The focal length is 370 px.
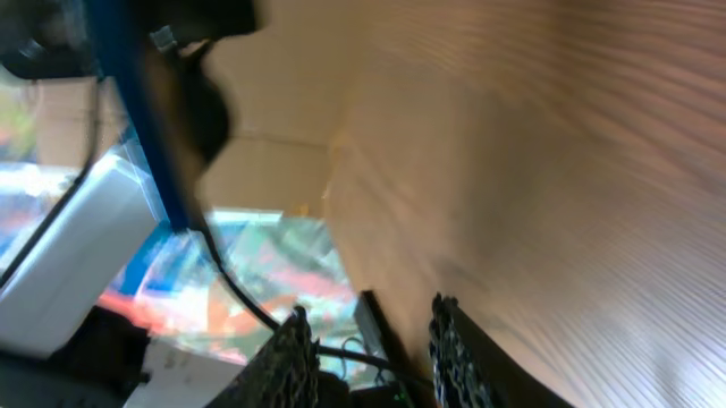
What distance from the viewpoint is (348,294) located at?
1.188 meters

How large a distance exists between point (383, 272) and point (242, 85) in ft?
1.654

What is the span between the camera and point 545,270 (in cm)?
32.9

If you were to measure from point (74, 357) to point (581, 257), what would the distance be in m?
0.418

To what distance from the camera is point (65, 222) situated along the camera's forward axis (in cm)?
24.3

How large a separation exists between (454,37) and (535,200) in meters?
0.255

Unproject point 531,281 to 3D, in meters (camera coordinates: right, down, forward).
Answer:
(0.160, 0.074, 0.341)

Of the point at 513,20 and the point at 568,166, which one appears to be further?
the point at 513,20

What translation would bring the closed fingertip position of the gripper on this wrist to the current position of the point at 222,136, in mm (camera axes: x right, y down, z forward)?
(-91, -79, 151)

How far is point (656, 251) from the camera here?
0.815 ft

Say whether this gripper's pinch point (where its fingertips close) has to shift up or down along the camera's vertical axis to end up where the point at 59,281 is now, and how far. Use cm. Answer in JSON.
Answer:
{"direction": "down", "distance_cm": 2.1}

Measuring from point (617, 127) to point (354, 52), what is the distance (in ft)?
2.104

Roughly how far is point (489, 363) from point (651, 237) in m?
0.257

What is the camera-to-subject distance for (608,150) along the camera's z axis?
0.282 metres

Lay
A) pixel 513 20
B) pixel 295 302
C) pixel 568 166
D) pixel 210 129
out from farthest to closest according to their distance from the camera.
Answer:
1. pixel 295 302
2. pixel 513 20
3. pixel 568 166
4. pixel 210 129

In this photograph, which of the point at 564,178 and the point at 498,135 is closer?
the point at 564,178

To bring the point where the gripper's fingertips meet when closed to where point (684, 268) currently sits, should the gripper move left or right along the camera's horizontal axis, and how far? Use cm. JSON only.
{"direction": "right", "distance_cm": 20.8}

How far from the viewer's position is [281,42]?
0.770 m

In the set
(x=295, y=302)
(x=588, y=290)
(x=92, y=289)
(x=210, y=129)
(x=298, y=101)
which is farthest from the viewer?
(x=295, y=302)

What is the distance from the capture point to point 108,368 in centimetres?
31.0

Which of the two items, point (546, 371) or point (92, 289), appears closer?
point (92, 289)

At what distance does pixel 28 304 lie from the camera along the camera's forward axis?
255mm

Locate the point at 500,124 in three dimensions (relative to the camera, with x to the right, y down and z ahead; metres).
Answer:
(0.151, -0.083, 0.391)

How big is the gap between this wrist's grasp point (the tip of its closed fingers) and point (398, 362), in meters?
0.486

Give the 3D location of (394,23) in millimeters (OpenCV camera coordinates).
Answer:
(62, -315, 645)

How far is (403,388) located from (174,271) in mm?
747

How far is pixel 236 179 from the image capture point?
894 millimetres
